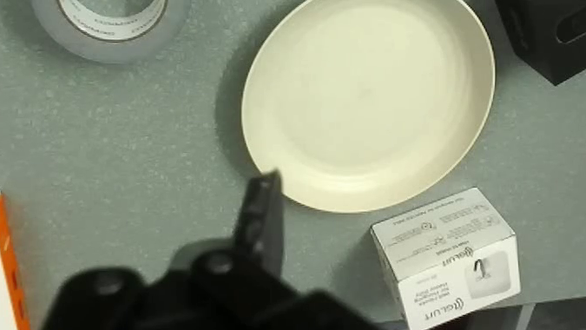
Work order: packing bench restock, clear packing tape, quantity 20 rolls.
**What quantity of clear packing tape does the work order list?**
The work order lists 20 rolls of clear packing tape.

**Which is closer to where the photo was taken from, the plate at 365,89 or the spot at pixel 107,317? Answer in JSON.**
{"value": "spot at pixel 107,317"}

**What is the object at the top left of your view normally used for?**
It is a roll of tape, normally used for sealing packages or sticking things together.

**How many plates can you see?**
One plate

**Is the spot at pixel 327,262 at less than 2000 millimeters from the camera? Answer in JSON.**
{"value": true}

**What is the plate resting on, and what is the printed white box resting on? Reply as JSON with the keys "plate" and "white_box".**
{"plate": "on the grey-green surface", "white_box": "on the grey-green surface"}

